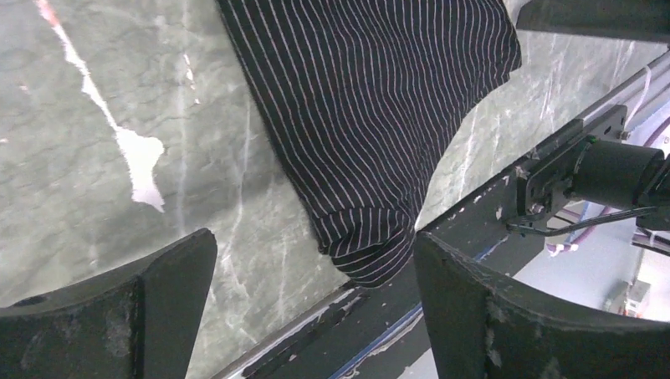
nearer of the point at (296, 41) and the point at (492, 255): The point at (296, 41)
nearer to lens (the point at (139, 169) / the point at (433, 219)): The point at (139, 169)
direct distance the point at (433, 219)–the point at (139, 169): 206 millimeters
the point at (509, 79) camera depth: 267 millimeters
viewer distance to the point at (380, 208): 199 millimeters
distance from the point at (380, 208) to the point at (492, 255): 190 millimeters
